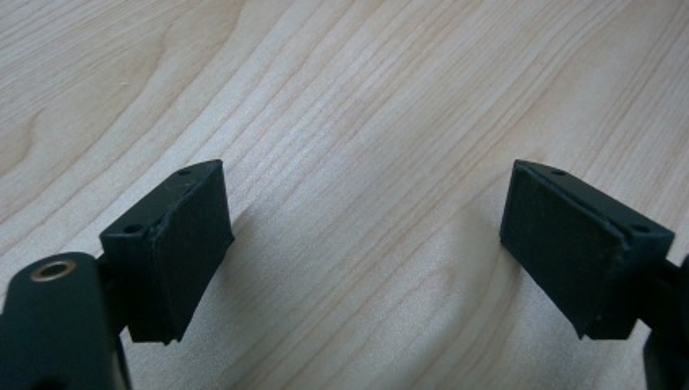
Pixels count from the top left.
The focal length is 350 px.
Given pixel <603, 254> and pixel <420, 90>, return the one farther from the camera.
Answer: pixel <420, 90>
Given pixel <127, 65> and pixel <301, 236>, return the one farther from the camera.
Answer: pixel <127, 65>
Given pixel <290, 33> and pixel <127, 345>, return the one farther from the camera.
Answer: pixel <290, 33>
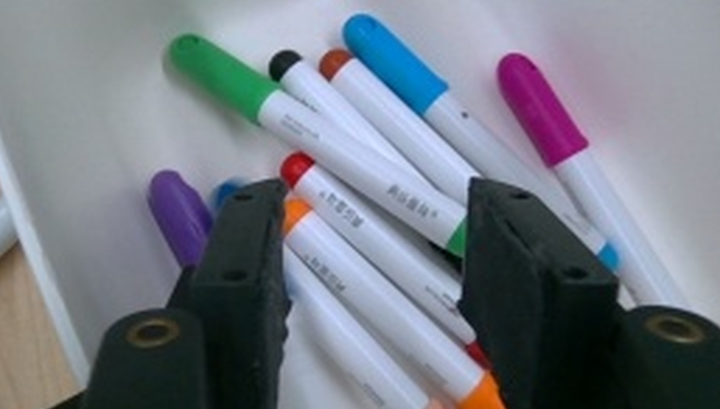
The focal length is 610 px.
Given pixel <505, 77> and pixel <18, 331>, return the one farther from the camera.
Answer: pixel <505, 77>
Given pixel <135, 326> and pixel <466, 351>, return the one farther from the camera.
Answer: pixel <466, 351>
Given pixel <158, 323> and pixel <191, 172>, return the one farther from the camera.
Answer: pixel <191, 172>
